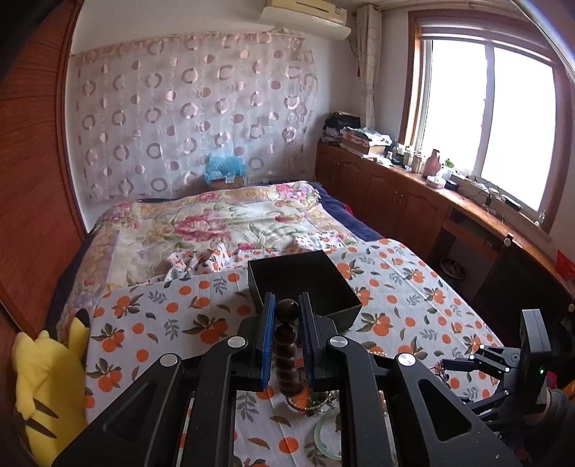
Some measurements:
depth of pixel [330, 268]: 346 millimeters.
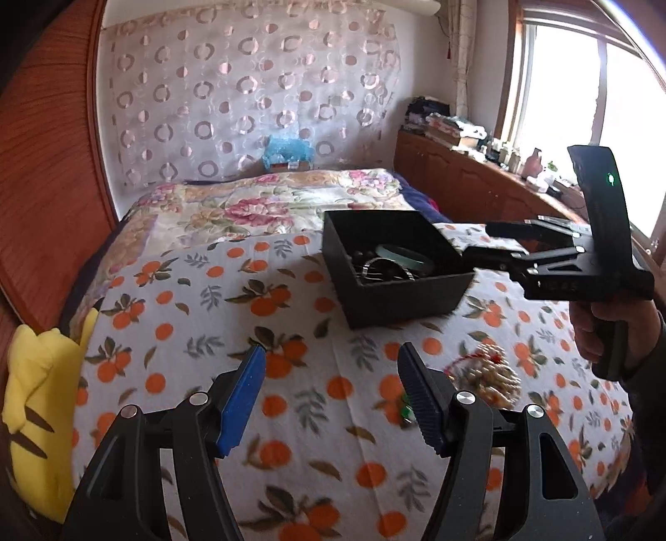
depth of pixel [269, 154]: 1747 millimeters.
